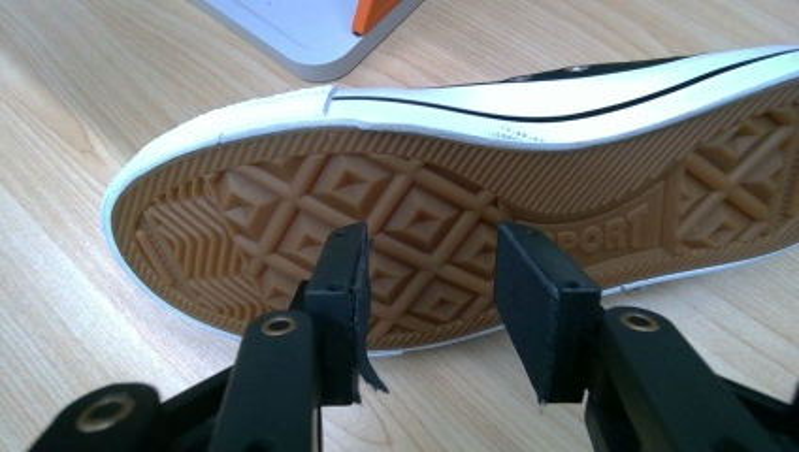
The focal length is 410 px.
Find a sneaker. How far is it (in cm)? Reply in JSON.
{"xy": [630, 155], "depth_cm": 11.6}
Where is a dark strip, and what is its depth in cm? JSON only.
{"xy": [711, 74], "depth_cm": 11.7}
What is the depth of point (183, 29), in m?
0.22
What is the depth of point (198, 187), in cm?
11.7
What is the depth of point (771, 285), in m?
0.17
